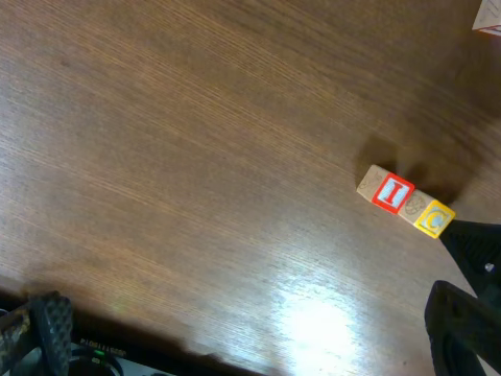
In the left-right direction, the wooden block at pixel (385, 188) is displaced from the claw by 5.0 inches right.
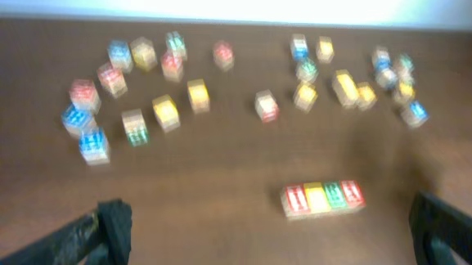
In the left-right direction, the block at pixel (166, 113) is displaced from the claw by 6.4 inches left.
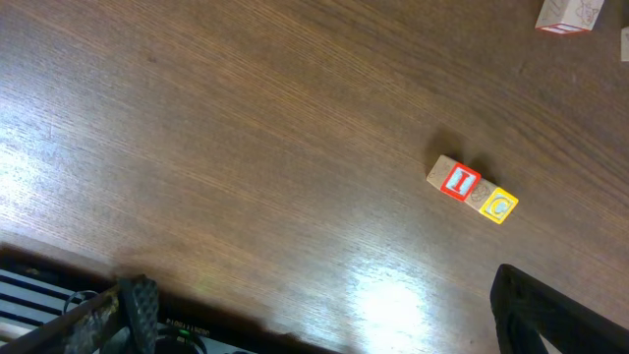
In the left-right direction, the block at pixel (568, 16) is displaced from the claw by 8.1 inches right.
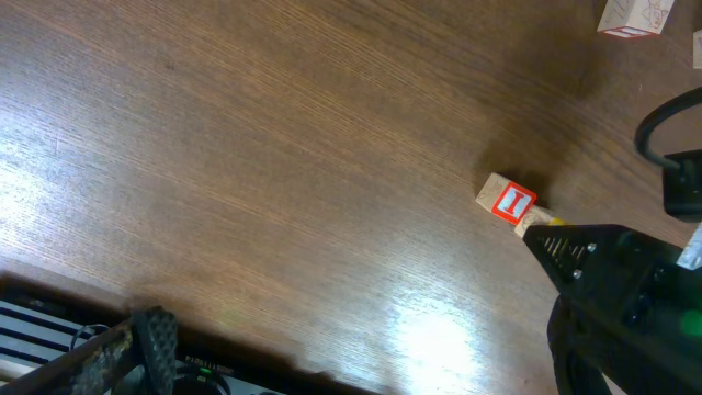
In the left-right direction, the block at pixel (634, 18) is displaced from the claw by 8.1 inches right.
